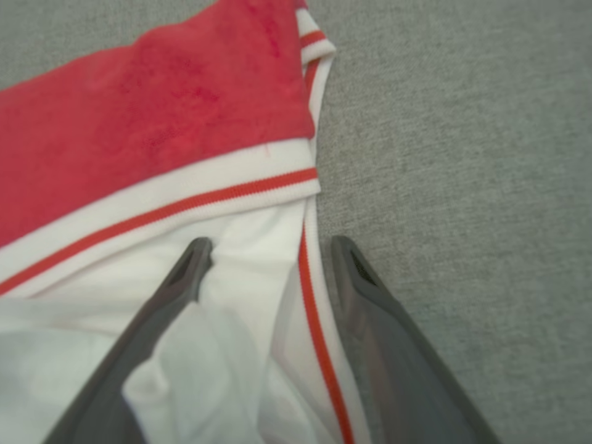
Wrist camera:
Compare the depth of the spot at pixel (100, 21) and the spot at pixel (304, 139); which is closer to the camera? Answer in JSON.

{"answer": "spot at pixel (304, 139)"}

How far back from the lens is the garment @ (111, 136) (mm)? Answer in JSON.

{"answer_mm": 100}

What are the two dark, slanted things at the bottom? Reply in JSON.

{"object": "gripper fingers"}

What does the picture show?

A close-up of red and white fabric with striped edging on a grey surface, between two dark gripper fingers.

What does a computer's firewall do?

Filters network traffic

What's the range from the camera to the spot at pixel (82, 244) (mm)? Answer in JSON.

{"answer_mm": 94}

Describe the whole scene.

A red and white piece of cloth, with white bands carrying a thin red stripe, lies folded on a grey textured surface. Two dark gripper fingers reach in from the bottom, one over the white cloth and one over the grey surface. Part of the white cloth near the bottom is raised and blurry.

